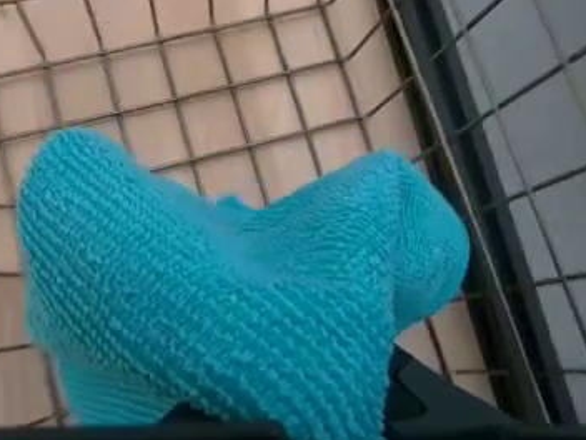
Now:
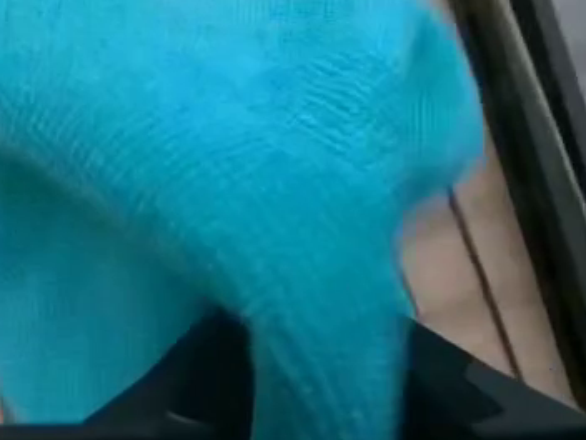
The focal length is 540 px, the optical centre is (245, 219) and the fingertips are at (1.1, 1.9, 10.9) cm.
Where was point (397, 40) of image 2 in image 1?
[381, 193]
